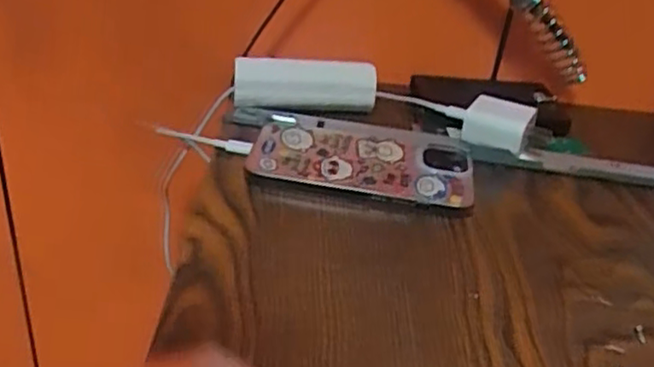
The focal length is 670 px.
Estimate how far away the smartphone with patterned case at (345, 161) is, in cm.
43.4
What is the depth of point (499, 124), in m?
0.438
